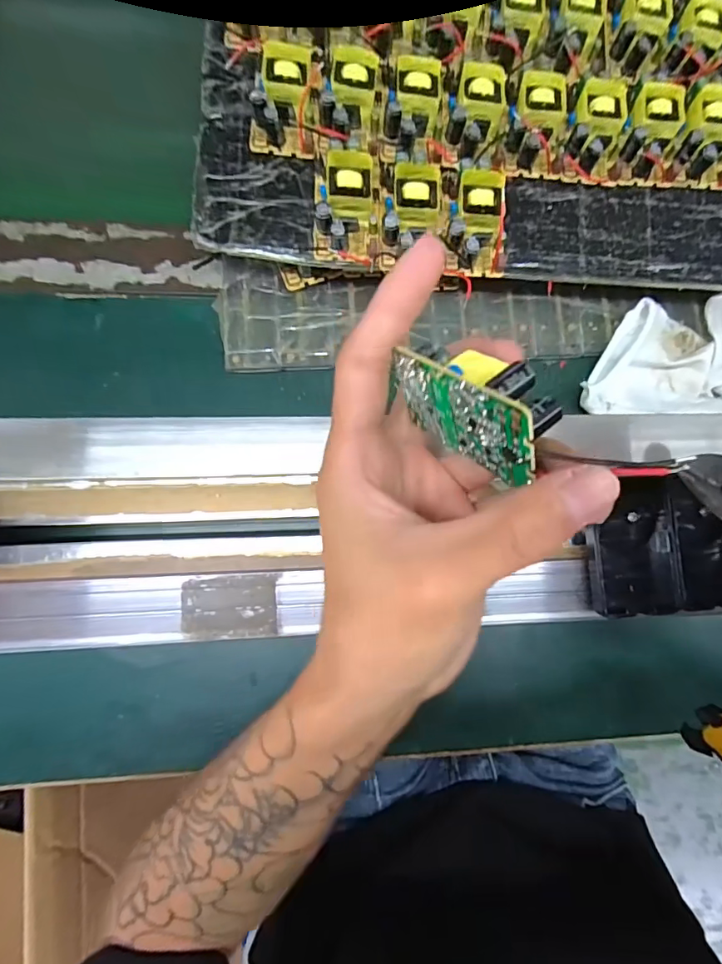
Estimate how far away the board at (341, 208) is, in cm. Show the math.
Edges: (348, 149), (348, 263)
Real size ≈ 6.4 cm
Size in the image = 263 - 149 = 114 px
Focal length ≈ 490 px
Depth = focal length * real size / size in the image = 490 * 6.4 / 114 = 27.5 cm
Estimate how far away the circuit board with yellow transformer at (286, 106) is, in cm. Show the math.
Edges: (295, 43), (280, 156)
Real size ≈ 6.4 cm
Size in the image = sqrt((295 - 280)^2 + (156 - 43)^2) = 114 px
Depth = focal length * real size / size in the image = 490 * 6.4 / 114 = 27.5 cm
